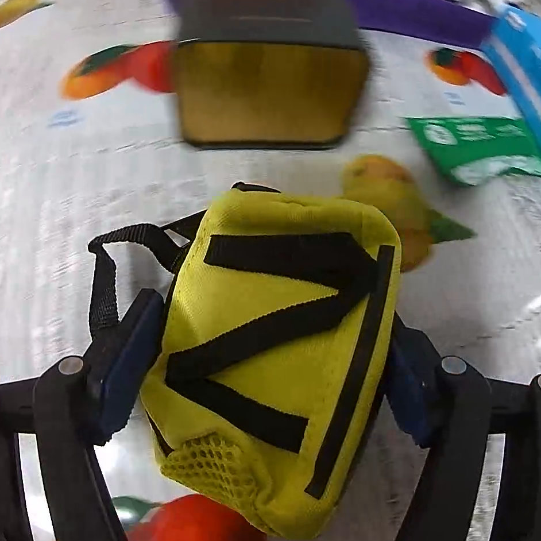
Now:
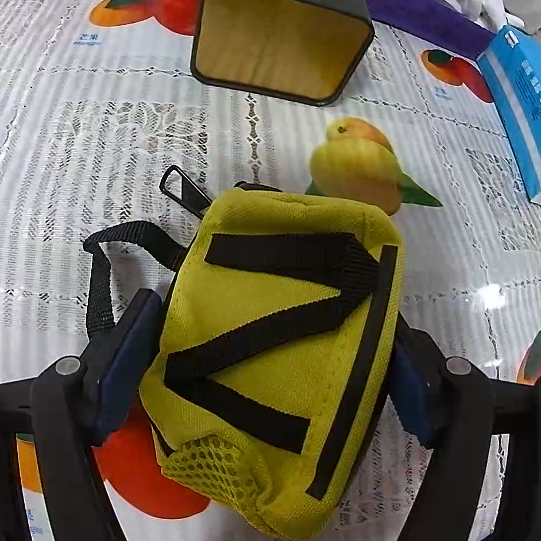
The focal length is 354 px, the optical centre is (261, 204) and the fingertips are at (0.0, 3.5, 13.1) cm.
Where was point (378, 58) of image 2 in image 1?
[380, 75]
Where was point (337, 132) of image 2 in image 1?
[353, 178]
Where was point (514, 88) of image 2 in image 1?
[529, 76]
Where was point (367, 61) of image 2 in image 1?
[369, 83]
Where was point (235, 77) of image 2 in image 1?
[229, 135]
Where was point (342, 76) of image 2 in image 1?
[347, 110]
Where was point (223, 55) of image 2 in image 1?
[211, 113]
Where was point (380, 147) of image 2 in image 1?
[403, 183]
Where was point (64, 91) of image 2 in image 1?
[48, 185]
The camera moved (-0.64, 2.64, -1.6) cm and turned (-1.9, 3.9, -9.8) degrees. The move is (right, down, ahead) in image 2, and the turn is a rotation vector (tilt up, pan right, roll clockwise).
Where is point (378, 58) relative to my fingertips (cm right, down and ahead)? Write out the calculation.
Same point in image 1: (380, 75)
Lens distortion: too large to triangulate
Estimated depth ≈ 22.8 cm
Right of the camera ≈ 8.4 cm
Down from the camera ≈ -10.4 cm
Offset = (right, down, depth) − fingertips = (8.4, -10.4, 22.8) − (0.0, 3.5, 13.1) = (8.4, -13.9, 9.7) cm
Between the fingers? no
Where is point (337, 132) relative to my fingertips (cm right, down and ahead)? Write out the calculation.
Same point in image 1: (353, 178)
Lens distortion: small
Corrected for the turn = (353, 178) rotated by (1.9, -3.9, 9.8) degrees = (332, 181)
Shift in y = 181 − 132 = 49 px
Pixels from centre = 181 − 204 = -23 px
Depth = (focal length × move down − pixels from centre × move ahead) / shift = (354 × 2.64 − (-23) × (-1.6)) / 49 = (934.56 − 36.8) / 49 = 897.76 / 49 = 18.3 cm
Right of the camera ≈ 4.1 cm
Down from the camera ≈ -3.8 cm
Offset = (right, down, depth) − fingertips = (4.1, -3.8, 18.3) − (0.0, 3.5, 13.1) = (4.1, -7.3, 5.2) cm
Between the fingers? no
